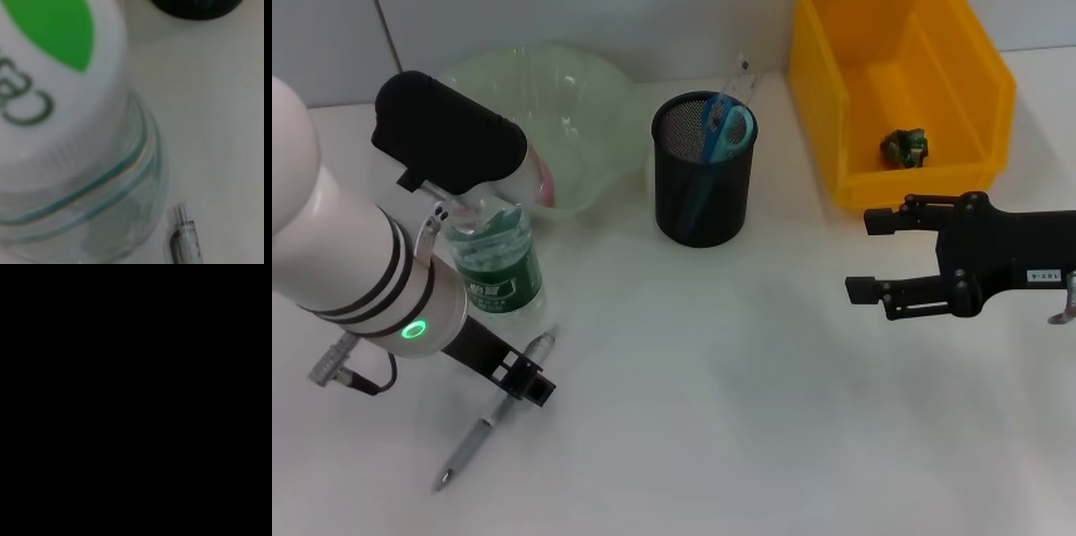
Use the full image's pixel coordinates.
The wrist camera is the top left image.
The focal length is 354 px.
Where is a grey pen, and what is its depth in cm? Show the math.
Pixel: (185, 248)
Edges: (170, 242), (198, 237)
Size in the image = √((198 - 170)² + (242 - 237)²) = 28 px
True size ≈ 1.6 cm
Distance from the camera = focal length × true size / size in the image = 354 × 1.6 / 28 = 20.2 cm
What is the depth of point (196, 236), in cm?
20.6
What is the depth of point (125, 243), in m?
0.205
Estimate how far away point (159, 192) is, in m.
0.215
